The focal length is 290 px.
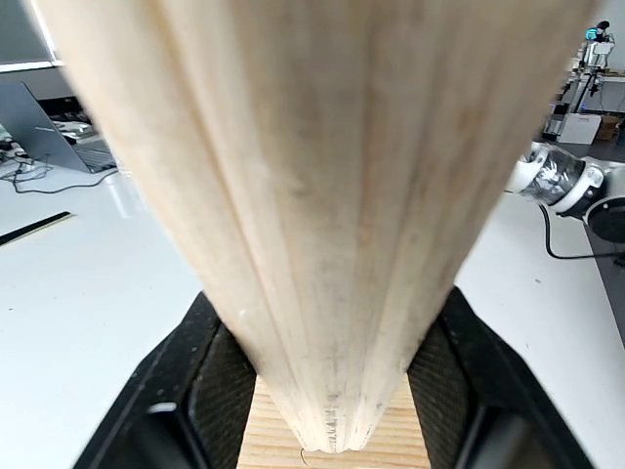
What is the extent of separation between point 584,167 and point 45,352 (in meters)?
0.620

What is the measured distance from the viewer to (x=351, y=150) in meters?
0.038

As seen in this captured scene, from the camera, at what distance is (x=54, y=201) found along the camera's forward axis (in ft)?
2.159

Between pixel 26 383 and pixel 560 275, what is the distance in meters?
0.641

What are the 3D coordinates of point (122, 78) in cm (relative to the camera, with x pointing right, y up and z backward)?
(-2.3, 2.0, -3.4)

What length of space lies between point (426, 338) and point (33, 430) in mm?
360

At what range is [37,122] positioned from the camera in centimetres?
72.3

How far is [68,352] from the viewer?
1.061 feet

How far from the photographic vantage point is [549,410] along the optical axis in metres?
0.049

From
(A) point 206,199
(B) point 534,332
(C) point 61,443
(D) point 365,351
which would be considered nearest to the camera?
(A) point 206,199

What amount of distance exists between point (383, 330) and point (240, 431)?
0.142 ft

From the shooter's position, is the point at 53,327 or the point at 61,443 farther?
the point at 53,327

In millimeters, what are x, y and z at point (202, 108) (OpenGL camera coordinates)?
(-15, 17, -36)

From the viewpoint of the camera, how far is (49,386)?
11.42 inches

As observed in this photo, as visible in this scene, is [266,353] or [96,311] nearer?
[266,353]

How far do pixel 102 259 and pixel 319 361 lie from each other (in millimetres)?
533

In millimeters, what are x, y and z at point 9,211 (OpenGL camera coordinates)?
(-668, 90, -623)

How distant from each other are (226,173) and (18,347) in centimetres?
45.2

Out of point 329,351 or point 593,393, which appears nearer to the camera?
point 329,351

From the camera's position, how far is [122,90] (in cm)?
3.5

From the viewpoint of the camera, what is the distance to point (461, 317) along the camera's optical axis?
65 millimetres

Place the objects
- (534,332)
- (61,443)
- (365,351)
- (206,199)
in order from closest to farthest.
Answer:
(206,199)
(365,351)
(61,443)
(534,332)

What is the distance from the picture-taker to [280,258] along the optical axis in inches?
1.93
